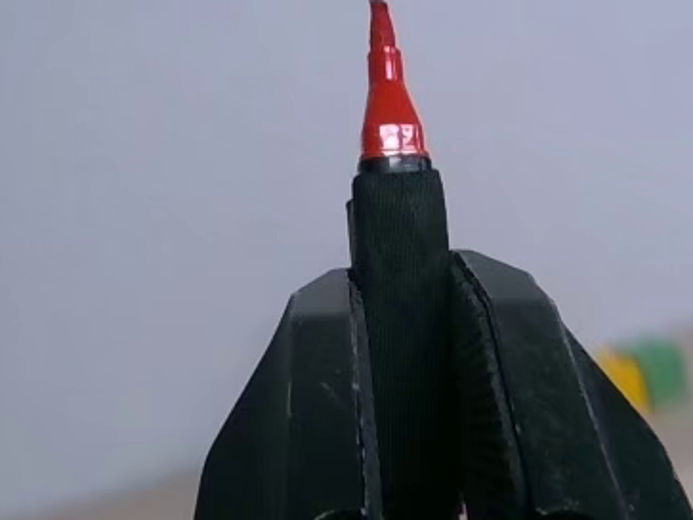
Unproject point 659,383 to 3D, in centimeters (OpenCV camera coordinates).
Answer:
(24.9, 9.8, 60.9)

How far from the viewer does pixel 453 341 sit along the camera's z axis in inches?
3.63

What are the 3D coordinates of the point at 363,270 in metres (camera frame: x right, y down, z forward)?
(0.002, 0.001, 0.095)

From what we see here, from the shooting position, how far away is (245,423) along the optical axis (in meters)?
0.071

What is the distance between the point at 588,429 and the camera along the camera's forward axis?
66 mm

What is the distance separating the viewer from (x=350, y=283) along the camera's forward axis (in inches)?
3.71

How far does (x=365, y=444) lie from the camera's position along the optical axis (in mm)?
67

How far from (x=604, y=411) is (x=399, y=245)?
34mm

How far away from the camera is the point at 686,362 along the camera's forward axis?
649mm

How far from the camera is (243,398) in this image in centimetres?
7.4

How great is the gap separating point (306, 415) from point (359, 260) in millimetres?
32

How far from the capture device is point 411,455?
8.9 cm

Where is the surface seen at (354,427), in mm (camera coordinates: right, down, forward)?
(1, 14, 66)

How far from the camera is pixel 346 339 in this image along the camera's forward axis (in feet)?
0.250
